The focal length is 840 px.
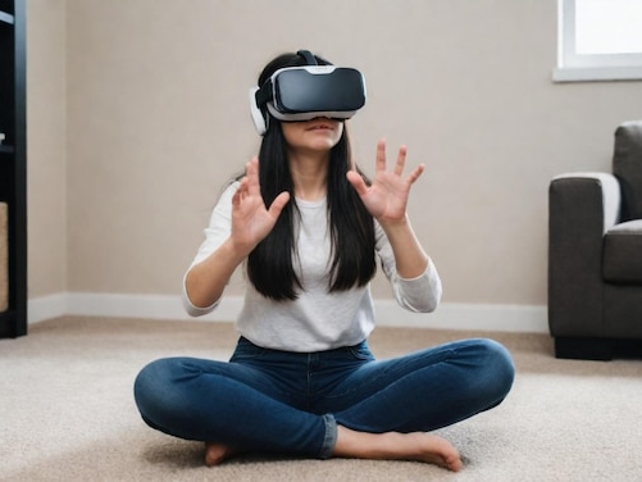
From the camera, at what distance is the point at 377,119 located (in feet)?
10.7

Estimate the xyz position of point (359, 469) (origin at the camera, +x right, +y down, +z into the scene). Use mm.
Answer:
(67, 398, 1470)

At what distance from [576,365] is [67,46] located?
2.40 m

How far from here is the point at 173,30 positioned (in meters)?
3.42

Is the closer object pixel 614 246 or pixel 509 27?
pixel 614 246

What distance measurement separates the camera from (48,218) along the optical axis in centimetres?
342

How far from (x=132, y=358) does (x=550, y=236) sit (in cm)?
132

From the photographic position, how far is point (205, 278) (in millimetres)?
1436

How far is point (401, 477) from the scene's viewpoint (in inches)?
56.5

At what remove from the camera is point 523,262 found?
125 inches

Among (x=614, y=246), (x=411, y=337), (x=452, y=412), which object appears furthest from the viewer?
(x=411, y=337)

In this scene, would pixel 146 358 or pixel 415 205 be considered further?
pixel 415 205

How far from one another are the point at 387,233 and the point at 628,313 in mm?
1336

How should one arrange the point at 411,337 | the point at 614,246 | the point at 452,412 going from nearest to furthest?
the point at 452,412, the point at 614,246, the point at 411,337

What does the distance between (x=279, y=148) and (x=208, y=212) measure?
190cm

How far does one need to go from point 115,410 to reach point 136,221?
5.48ft

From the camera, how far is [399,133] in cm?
324

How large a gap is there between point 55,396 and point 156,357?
1.82ft

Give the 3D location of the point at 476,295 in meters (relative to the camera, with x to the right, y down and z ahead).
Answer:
(0.59, 0.21, 3.20)

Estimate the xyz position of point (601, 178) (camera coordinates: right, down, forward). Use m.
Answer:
(0.85, -0.19, 2.56)

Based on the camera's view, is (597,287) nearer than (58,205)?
Yes

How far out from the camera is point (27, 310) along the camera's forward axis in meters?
3.13

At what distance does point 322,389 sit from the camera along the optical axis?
1591mm
